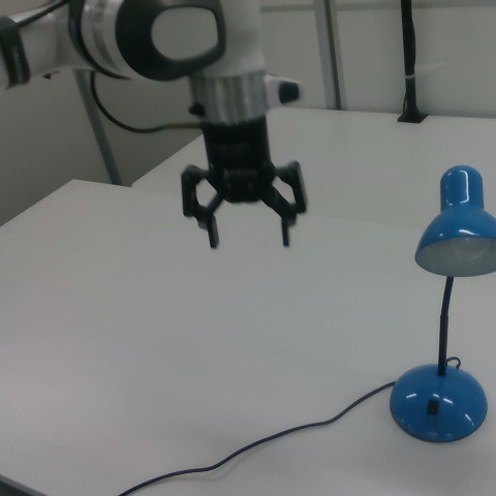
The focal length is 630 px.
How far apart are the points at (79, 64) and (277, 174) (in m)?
0.24
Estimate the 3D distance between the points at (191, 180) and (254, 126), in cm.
10.9
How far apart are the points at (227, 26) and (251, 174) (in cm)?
17.3
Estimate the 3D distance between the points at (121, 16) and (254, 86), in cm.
15.8
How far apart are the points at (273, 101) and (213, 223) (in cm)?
17.5
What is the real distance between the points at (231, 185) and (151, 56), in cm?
19.5
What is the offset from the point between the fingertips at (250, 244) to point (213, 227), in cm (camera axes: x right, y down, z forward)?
-4.5, -2.1, -1.2
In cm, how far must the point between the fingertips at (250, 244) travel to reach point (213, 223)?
5.3
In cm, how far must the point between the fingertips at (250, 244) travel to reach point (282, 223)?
5.7
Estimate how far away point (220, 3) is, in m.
0.63
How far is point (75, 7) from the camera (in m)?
0.63
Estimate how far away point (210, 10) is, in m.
0.61
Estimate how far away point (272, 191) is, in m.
0.78
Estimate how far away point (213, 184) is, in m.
0.75
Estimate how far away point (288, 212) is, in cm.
76.0
